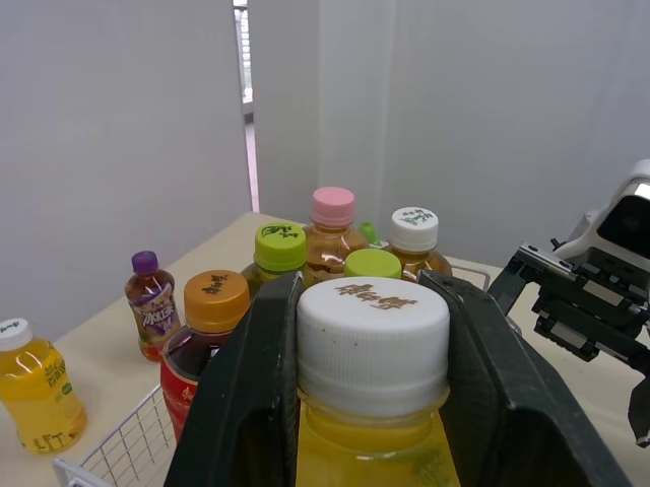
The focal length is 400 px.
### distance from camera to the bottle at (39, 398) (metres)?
0.370m

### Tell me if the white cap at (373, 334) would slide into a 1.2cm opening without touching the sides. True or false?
False

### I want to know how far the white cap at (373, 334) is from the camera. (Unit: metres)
0.069m

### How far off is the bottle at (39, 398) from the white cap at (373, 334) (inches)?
16.9in

